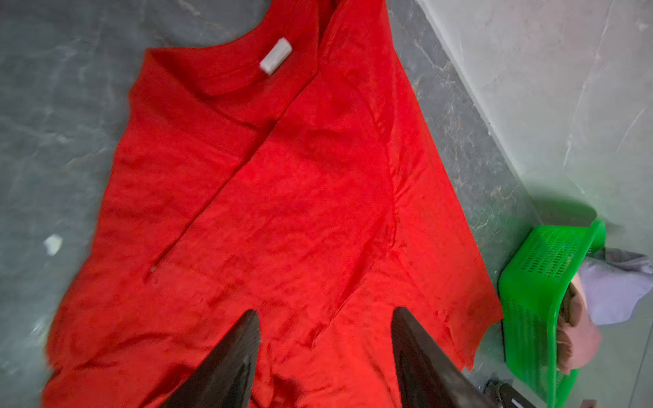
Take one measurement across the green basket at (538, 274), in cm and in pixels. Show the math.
Real size ≈ 33.4 cm
Edge pixels: (526, 384), (559, 226)
Apparent size = √((559 − 526)² + (384 − 226)²) = 161 px
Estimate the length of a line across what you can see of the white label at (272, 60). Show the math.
Real size ≈ 2.9 cm
Edge pixels: (264, 71), (288, 41)
Apparent size = √((288 − 264)² + (71 − 41)²) = 38 px
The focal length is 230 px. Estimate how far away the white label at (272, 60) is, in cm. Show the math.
Depth = focal length × real size ÷ apparent size = 230 × 2.9 ÷ 38 = 17.6 cm
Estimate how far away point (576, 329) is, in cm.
37.6
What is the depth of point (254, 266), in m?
0.192
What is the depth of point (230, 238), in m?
0.179
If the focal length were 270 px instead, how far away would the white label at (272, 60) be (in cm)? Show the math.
Depth = focal length × real size ÷ apparent size = 270 × 2.9 ÷ 38 = 20.6 cm
